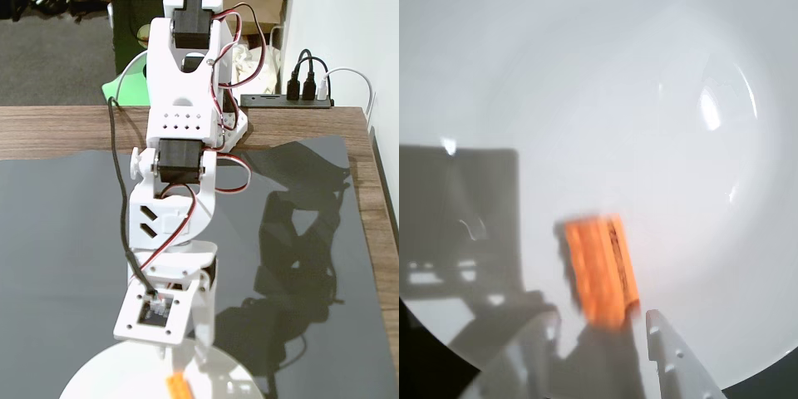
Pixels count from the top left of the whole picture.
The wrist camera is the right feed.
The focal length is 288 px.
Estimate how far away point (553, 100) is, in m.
0.130
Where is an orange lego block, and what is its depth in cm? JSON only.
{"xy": [601, 267], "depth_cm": 10.8}
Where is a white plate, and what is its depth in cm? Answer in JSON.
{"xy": [740, 165], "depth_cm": 12.0}
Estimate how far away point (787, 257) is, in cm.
10.4
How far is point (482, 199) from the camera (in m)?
0.120
